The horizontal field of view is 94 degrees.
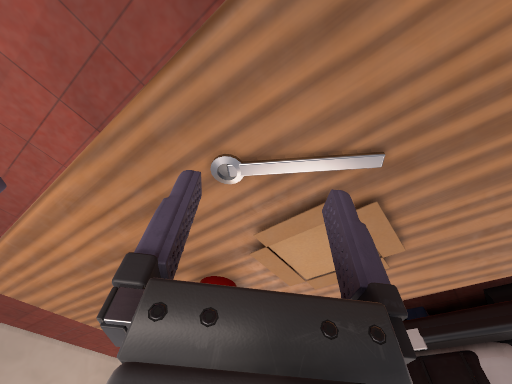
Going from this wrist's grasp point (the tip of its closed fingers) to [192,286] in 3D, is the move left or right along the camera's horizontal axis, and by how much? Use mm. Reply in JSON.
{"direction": "left", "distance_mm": 22}

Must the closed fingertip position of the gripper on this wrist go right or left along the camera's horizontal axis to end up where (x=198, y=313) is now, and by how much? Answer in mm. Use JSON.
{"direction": "left", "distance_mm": 20}

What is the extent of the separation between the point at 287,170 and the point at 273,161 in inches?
1.16

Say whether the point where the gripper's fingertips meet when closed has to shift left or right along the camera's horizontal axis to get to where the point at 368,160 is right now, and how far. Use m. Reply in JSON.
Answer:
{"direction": "right", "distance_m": 0.177}

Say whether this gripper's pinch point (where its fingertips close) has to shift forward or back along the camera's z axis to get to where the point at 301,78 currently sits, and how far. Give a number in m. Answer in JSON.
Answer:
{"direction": "forward", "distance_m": 0.188}

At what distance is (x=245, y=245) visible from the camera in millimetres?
565

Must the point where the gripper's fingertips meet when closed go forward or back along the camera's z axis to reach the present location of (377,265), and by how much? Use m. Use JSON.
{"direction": "back", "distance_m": 0.039}

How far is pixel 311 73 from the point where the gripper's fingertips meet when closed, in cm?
25.0

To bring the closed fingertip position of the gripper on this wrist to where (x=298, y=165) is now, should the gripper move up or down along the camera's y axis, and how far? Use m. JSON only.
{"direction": "up", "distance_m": 0.044}

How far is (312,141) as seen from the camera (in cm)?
37.8

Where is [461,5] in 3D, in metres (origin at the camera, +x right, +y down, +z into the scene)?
(0.226, -0.205, 0.261)

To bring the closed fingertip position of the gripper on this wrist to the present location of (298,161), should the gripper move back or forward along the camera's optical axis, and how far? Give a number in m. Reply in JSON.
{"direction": "forward", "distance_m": 0.262}

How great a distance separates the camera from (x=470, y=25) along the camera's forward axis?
27.2cm

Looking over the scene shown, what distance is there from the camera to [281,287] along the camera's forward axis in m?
0.69

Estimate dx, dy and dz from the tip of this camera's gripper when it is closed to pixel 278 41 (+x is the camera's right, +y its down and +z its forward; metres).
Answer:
(0.023, -0.185, 0.162)

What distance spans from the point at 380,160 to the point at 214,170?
0.28 m

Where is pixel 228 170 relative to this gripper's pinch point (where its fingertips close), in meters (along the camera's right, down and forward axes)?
(-0.053, -0.037, 0.281)

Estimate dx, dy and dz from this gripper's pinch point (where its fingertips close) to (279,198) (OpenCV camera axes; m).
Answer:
(0.041, 0.013, 0.331)

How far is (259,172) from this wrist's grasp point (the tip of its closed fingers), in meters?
0.28

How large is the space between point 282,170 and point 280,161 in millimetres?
18
